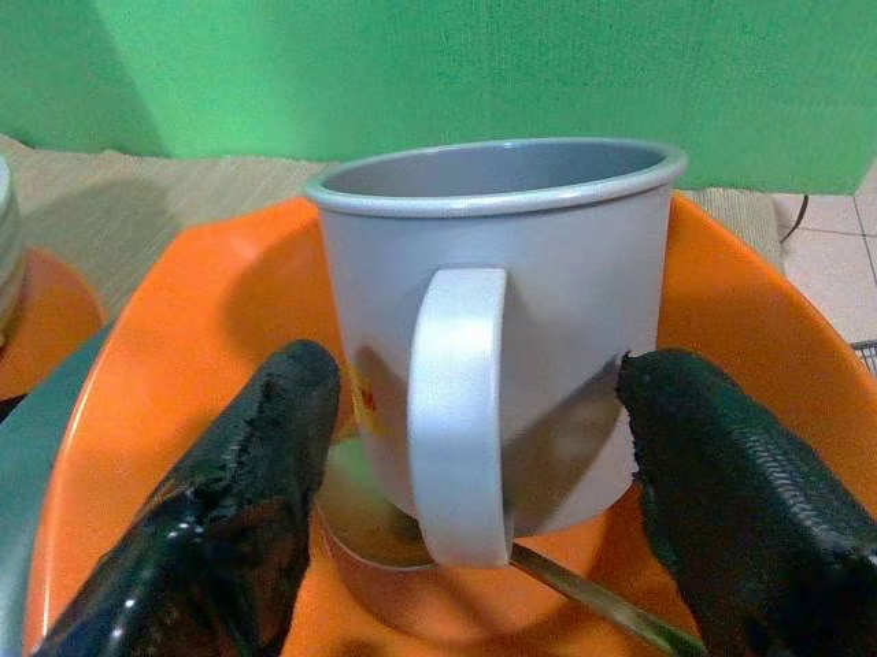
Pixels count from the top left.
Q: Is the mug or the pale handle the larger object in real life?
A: The mug.
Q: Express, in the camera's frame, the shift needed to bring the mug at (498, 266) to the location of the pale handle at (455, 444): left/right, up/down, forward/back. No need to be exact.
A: Left by 8 mm, down by 27 mm and back by 23 mm.
